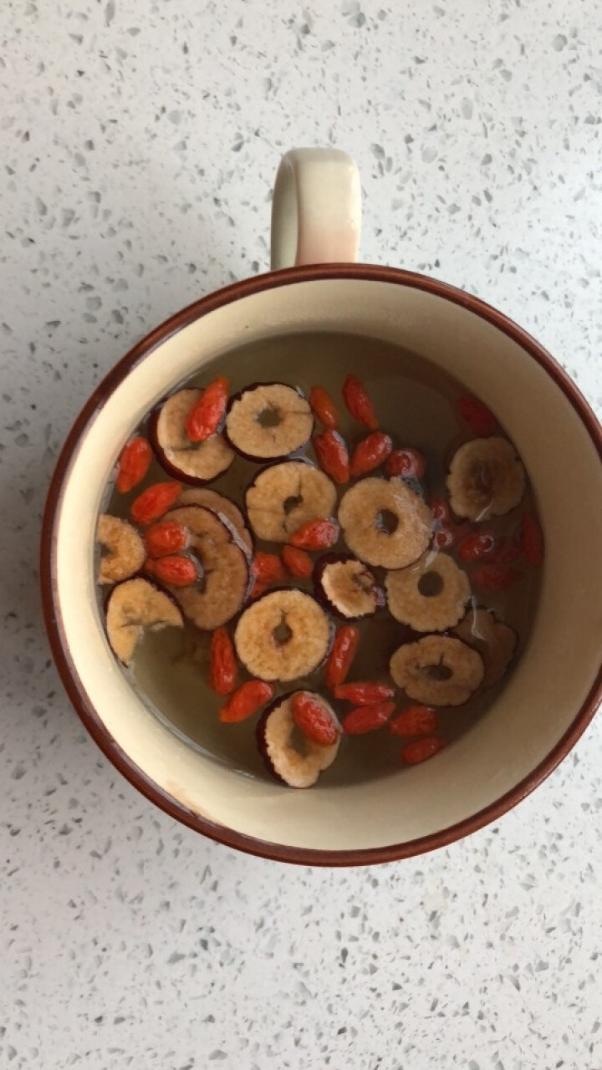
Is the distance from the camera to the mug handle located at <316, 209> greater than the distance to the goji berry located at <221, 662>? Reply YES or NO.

NO

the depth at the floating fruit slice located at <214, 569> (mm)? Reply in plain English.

About 286 millimeters from the camera.

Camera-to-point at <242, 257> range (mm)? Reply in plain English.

Maybe 288 millimeters.

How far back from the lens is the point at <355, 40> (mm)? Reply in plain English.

About 295 millimeters from the camera.

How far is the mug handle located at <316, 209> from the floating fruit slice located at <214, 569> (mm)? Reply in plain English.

I'd say 78 millimeters.

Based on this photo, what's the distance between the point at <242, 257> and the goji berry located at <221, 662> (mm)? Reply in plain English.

About 80 millimeters, straight-line.

